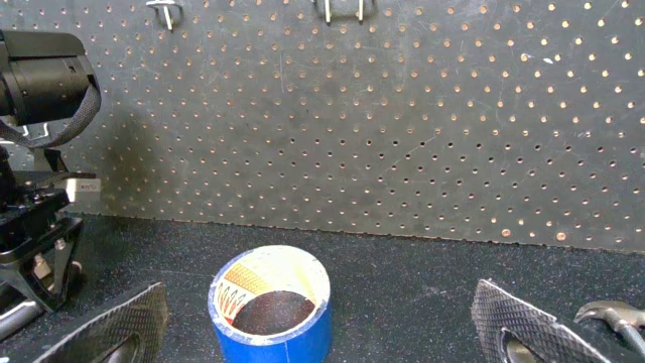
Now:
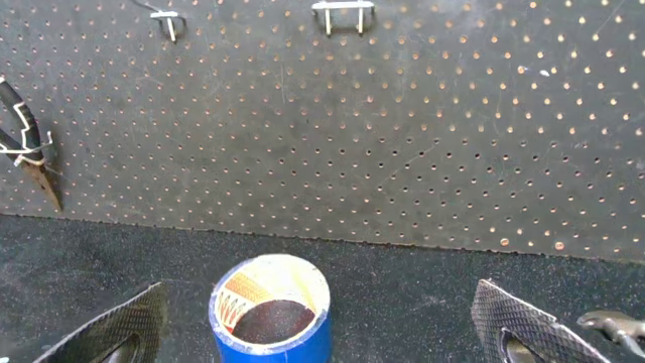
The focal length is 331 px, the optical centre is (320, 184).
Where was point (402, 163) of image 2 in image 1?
[403, 154]
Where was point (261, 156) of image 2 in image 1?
[260, 147]
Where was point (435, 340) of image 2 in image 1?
[436, 330]
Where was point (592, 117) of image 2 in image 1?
[595, 105]
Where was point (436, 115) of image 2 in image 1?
[438, 104]
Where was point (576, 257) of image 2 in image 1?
[578, 248]
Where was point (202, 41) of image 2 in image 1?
[199, 30]
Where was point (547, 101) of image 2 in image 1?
[551, 89]
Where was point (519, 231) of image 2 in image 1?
[521, 222]
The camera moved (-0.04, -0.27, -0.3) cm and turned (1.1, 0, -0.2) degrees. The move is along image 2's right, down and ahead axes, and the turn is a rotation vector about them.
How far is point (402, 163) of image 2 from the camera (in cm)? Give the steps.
Match in image 1: (403, 154)
Lens distortion: small
Corrected for the turn = (403, 154) rotated by (-1.1, 0, 0.2) degrees = (403, 161)
Shift in y = 161 − 163 = -2 px, too small to triangulate
Depth by eye ≈ 32.1 cm
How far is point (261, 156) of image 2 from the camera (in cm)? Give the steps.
Match in image 1: (260, 147)
Lens distortion: small
Corrected for the turn = (260, 147) rotated by (-1.1, 0, 0.2) degrees = (260, 153)
Shift in y = 153 − 156 = -3 px, too small to triangulate
Depth by eye ≈ 34.7 cm
